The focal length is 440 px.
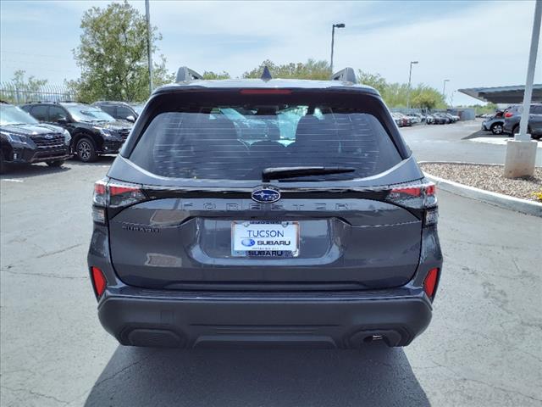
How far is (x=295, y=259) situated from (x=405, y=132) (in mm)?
35603

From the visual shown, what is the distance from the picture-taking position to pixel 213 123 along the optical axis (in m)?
2.56

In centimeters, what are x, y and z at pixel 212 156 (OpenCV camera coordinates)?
(-32, -26, 243)

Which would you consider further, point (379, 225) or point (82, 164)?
point (82, 164)

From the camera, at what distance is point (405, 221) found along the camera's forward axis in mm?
2322

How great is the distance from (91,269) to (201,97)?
1.17 m

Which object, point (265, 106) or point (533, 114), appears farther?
point (533, 114)

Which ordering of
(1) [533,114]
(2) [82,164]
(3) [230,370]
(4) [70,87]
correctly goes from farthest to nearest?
(4) [70,87] > (1) [533,114] > (2) [82,164] > (3) [230,370]

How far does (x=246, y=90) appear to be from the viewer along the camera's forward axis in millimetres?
2572

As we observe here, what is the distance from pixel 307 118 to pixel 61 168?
1182 cm

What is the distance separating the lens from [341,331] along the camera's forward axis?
2.30 metres

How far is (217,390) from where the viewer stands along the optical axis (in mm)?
2750

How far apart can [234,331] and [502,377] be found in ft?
6.19

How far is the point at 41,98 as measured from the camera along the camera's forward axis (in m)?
26.8

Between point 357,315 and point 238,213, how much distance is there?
81cm

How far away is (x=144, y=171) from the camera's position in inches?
92.6

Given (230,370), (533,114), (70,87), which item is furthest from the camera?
(70,87)

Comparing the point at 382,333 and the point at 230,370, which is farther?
the point at 230,370

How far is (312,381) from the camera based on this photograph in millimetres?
2838

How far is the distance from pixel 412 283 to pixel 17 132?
11.7 meters

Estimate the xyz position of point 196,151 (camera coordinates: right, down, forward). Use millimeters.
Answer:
(-414, -291, 2445)

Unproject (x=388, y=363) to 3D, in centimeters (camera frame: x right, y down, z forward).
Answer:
(82, 112, 307)

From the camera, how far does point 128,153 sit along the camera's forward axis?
247 centimetres
